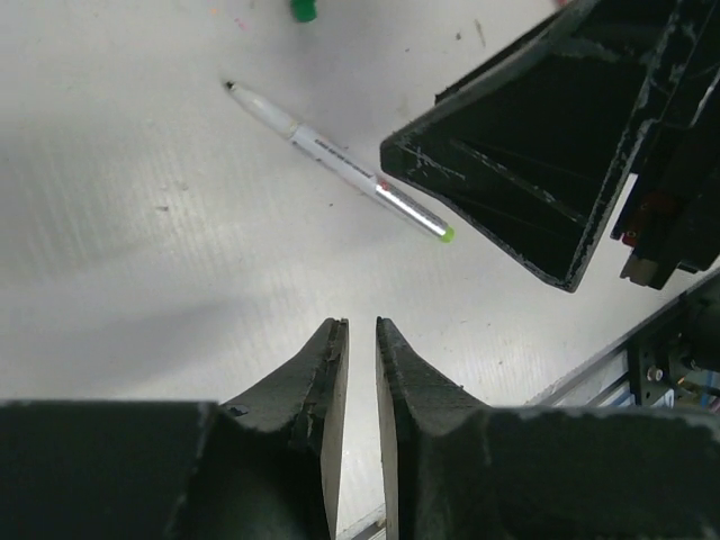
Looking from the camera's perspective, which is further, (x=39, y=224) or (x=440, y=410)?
(x=39, y=224)

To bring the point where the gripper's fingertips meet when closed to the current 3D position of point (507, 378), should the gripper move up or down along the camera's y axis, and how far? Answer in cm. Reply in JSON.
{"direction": "down", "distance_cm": 4.9}

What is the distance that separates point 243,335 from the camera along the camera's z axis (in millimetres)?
190

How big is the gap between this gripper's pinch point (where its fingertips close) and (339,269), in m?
0.065

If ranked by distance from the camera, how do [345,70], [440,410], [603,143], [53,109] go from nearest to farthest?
[440,410] → [603,143] → [53,109] → [345,70]

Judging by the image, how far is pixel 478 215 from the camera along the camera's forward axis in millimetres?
139

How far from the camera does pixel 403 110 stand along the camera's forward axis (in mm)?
217

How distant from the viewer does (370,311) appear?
22.2cm

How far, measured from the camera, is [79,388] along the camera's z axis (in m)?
0.160

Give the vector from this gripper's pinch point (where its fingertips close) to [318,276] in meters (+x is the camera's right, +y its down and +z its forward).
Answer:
(-0.019, -0.017, 0.056)

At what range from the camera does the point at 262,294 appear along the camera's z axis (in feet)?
0.630

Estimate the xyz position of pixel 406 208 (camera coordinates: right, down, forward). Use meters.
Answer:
(0.024, -0.034, 0.225)

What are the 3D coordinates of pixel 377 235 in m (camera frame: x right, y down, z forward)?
(0.008, -0.019, 0.219)

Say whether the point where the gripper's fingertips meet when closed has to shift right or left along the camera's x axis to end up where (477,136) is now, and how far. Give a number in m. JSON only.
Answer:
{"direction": "right", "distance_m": 0.033}

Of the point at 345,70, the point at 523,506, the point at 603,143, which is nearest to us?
the point at 523,506

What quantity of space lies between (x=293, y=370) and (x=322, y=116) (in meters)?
0.135

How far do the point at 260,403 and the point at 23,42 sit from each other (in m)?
0.147

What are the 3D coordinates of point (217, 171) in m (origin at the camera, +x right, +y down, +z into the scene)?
(-0.057, -0.041, 0.176)

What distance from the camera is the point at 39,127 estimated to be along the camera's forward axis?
0.145 metres

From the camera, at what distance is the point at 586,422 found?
3.3 centimetres

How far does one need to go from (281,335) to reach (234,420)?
0.537 ft

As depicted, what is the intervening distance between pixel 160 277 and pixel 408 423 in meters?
0.138

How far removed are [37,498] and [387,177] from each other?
20.2 cm

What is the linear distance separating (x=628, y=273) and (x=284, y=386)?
9.2 centimetres

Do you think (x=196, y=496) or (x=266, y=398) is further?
(x=266, y=398)

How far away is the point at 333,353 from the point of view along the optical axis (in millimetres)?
109
